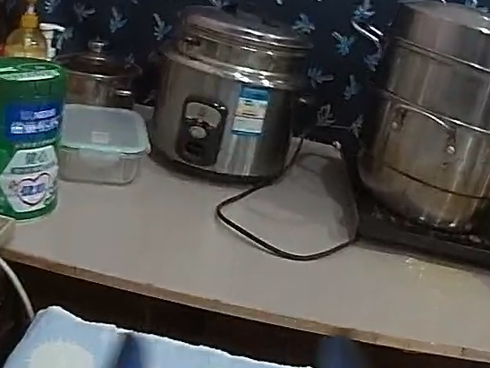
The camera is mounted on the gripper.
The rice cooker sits 813 mm from the camera.
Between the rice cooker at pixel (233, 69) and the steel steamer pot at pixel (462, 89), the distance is 337 mm.
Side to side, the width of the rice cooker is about 225 mm.
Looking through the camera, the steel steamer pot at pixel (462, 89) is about 706 mm away.
